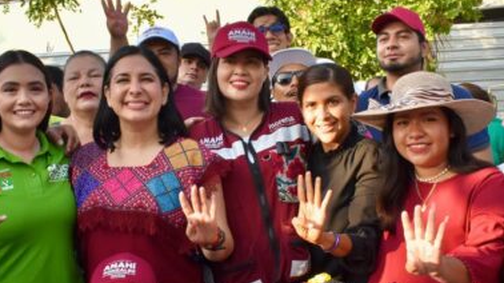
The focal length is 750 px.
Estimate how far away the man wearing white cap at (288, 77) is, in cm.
448.8
